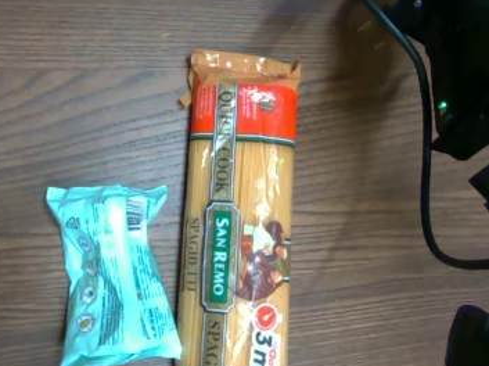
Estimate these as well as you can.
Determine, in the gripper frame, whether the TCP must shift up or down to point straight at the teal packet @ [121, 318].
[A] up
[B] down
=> [B]
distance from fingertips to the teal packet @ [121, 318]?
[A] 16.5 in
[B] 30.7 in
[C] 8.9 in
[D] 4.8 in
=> [C]
